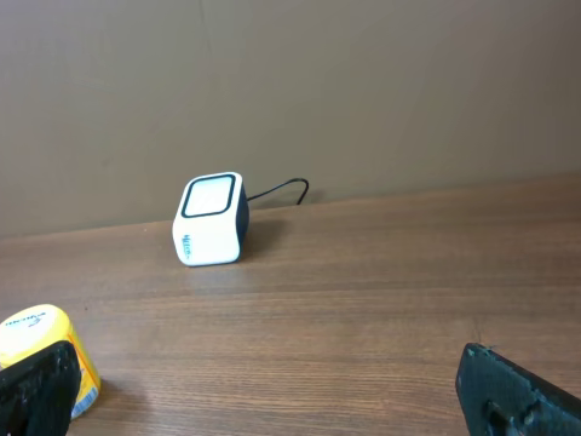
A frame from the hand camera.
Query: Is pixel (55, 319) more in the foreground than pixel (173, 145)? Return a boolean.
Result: true
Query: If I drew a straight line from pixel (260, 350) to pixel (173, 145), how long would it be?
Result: 417 mm
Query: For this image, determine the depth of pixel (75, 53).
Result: 609 mm
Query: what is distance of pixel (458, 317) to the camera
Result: 361 mm
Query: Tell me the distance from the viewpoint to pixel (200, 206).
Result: 535 mm
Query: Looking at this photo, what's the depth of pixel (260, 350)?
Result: 367 mm
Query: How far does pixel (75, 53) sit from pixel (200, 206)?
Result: 341 mm
